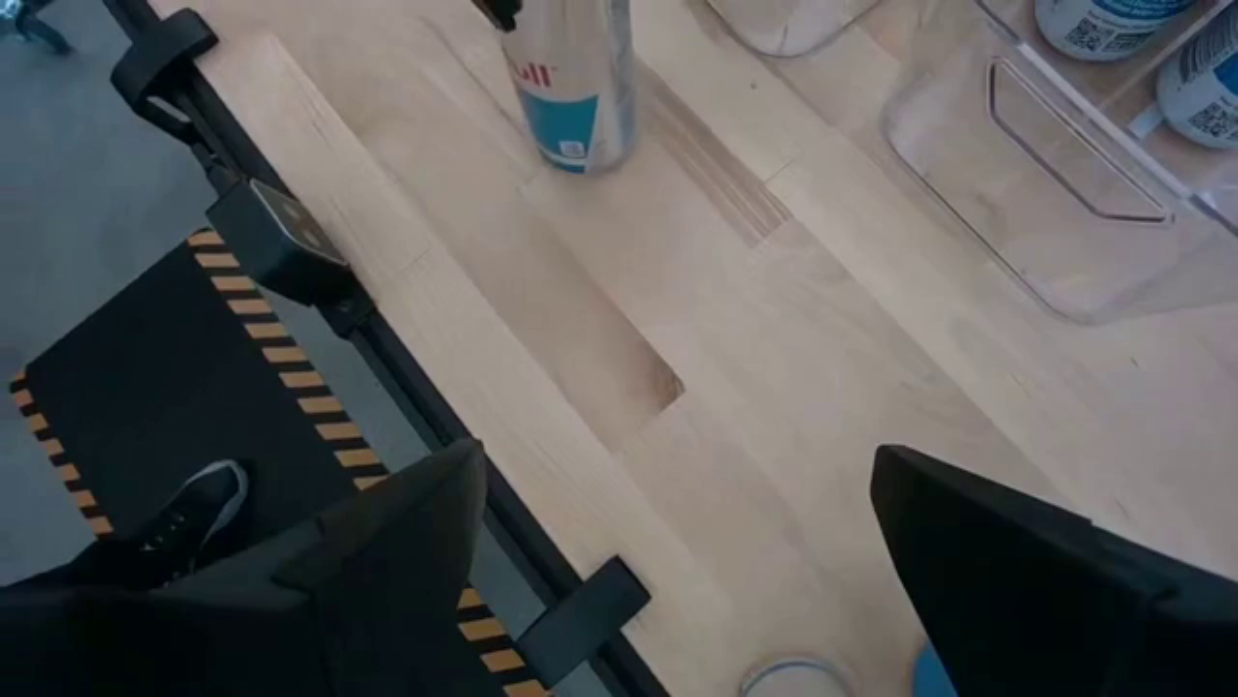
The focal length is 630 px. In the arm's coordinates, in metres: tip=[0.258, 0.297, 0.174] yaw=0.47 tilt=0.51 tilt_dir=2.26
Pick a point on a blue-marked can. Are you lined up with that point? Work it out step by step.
Blue-marked can: pixel (565, 35)
Going straight down, the gripper lands at: (694, 448)
Offset right in the image ≈ -0.041 m
Offset up in the image ≈ 0.142 m
Image right, in the arm's axes = (cos(yaw), sin(yaw)) = (cos(0.47), sin(0.47)) = (0.892, 0.453)
Image up, in the arm's axes = (-sin(yaw), cos(yaw)) = (-0.453, 0.892)
Move = offset right × image right + offset up × image up = -0.041 × (0.892, 0.453) + 0.142 × (-0.453, 0.892) = (-0.101, 0.108) m
New position = tip + move = (0.258, 0.297) + (-0.101, 0.108) = (0.157, 0.405) m
Distance to move = √((-0.101)² + 0.108²) = 0.148 m
Lined up (within 0.02 m)? 0.148 ≥ 0.02, so no
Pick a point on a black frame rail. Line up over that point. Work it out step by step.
Black frame rail: pixel (573, 636)
Going straight down, the gripper lands at: (694, 448)
Offset right in the image ≈ -0.053 m
Offset up in the image ≈ -0.081 m
Image right, in the arm's axes = (cos(yaw), sin(yaw)) = (cos(0.47), sin(0.47)) = (0.892, 0.453)
Image up, in the arm's axes = (-sin(yaw), cos(yaw)) = (-0.453, 0.892)
Move = offset right × image right + offset up × image up = -0.053 × (0.892, 0.453) + (-0.081) × (-0.453, 0.892) = (-0.011, -0.096) m
New position = tip + move = (0.258, 0.297) + (-0.011, -0.096) = (0.247, 0.201) m
Distance to move = √((-0.011)² + (-0.096)²) = 0.097 m
Lined up to begin with (within 0.02 m)? 0.097 ≥ 0.02, so no
